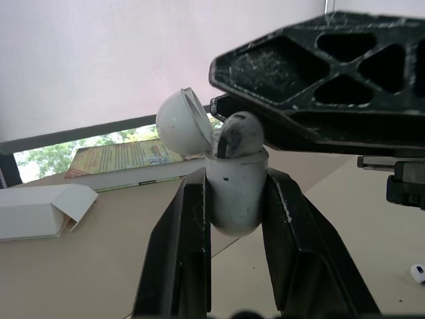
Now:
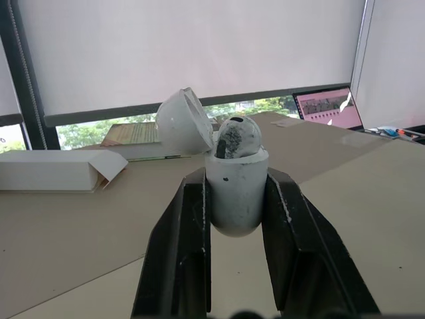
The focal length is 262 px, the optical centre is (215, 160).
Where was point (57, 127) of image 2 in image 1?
[15, 154]
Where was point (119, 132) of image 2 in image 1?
[86, 158]
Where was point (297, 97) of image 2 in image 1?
hidden
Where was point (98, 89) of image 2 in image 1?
[61, 109]
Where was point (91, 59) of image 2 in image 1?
[50, 77]
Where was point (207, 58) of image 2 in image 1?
[177, 70]
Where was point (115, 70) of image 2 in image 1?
[79, 87]
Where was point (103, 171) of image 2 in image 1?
[69, 211]
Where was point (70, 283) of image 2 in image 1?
out of view
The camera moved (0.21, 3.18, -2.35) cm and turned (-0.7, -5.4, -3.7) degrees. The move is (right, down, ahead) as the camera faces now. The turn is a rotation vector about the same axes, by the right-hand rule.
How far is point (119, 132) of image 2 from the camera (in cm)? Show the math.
In image 1: (86, 158)
Lens distortion: small
With the camera's turn undone = (86, 158) rotated by (0.7, 5.4, 3.7) degrees = (116, 148)
Parallax in y = 148 - 132 = 16 px
Pixels from centre = 148 - 160 = -12 px
Depth = (focal length × move down - pixels from centre × move ahead) / parallax = (262 × 3.18 - (-12) × (-2.35)) / 16 = (833.16 - 28.2) / 16 = 804.96 / 16 = 50.3 cm
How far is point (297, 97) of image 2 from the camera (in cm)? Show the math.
In image 1: hidden, so can't triangulate
Depth ≈ 94.4 cm
